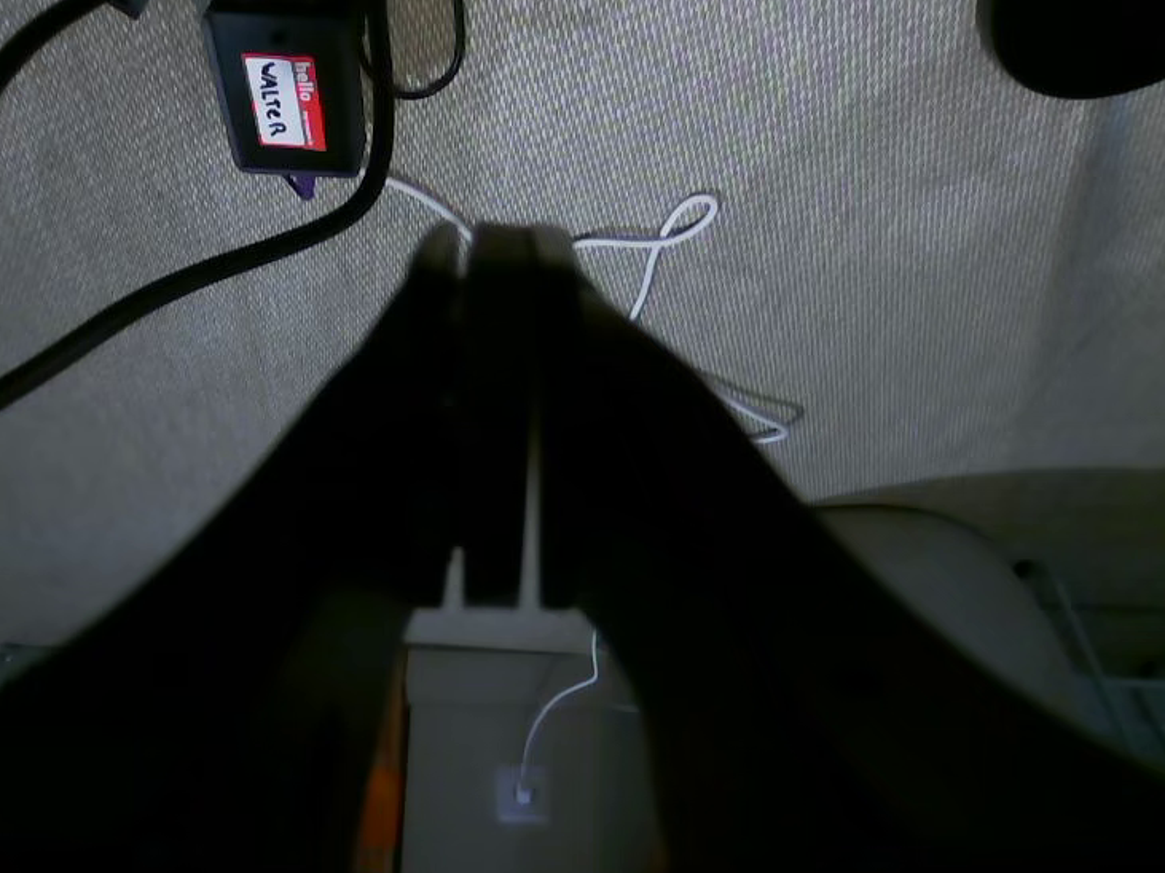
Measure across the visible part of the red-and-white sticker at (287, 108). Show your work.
True span ≈ 7.3 cm
Opposite edges: (277, 55), (295, 149)
Span in pixels = √((295 - 277)² + (149 - 55)²) = 96 px
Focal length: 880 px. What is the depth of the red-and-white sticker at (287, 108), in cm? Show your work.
Distance = focal length · true span / span in pixels = 880 · 7.3 / 96 = 66.9 cm
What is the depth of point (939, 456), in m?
1.16
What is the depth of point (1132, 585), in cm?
144.3
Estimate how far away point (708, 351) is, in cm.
99.6
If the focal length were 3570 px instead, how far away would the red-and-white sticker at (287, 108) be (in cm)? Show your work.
Distance = focal length · true span / span in pixels = 3570 · 7.3 / 96 = 271.5 cm
